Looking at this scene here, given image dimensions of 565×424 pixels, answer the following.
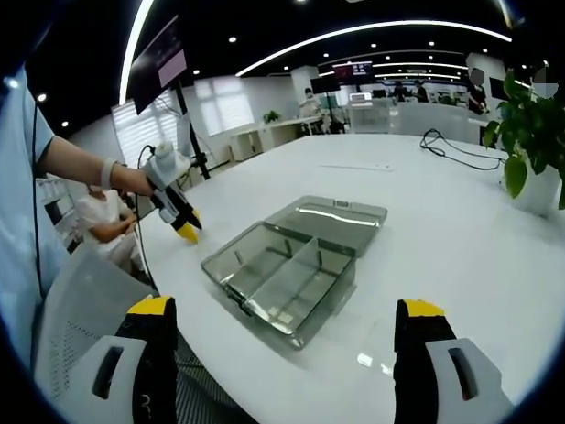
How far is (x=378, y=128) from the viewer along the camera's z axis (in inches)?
71.04

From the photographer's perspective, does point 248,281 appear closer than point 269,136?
Yes

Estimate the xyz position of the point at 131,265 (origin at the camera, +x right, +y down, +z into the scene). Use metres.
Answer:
(-0.893, 0.307, 0.854)

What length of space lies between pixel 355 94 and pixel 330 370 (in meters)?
3.11

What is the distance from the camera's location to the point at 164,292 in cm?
26.3

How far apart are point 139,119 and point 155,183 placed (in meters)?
5.08

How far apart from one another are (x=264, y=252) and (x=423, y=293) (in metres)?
0.24

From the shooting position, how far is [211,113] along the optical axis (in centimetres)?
451.1

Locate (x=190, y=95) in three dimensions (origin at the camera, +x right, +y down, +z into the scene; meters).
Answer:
(-2.462, -3.086, 4.034)

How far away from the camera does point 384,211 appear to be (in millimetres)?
272

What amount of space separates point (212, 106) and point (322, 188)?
529.2 cm

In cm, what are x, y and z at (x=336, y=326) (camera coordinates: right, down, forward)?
(5.5, 11.8, 17.0)

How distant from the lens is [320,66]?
4.66 m

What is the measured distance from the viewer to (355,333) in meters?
0.15

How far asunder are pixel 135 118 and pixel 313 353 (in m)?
5.45

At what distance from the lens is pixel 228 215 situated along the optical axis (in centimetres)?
46.4

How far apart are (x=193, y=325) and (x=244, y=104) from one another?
19.431 feet

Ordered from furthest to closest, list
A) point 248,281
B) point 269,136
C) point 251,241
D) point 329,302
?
point 269,136 > point 251,241 > point 248,281 > point 329,302

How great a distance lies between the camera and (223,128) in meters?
4.81

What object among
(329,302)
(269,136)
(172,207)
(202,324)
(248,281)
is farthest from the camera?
(269,136)

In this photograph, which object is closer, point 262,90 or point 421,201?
point 421,201

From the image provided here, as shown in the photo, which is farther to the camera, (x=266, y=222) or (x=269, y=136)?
(x=269, y=136)

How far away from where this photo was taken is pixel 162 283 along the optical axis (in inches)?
11.29
